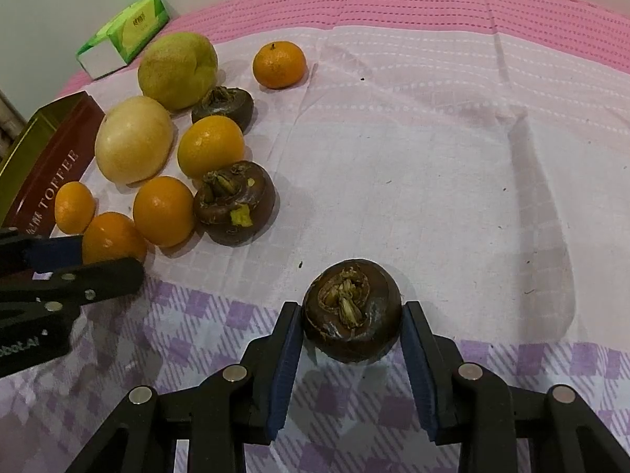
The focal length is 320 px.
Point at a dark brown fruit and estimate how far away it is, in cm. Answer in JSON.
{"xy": [353, 302], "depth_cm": 10.9}
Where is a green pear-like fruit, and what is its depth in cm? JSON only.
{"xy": [178, 65], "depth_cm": 18.8}
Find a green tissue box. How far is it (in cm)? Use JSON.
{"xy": [123, 37], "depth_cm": 30.9}
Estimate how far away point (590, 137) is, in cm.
15.3
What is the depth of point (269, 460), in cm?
10.3
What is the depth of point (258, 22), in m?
0.299
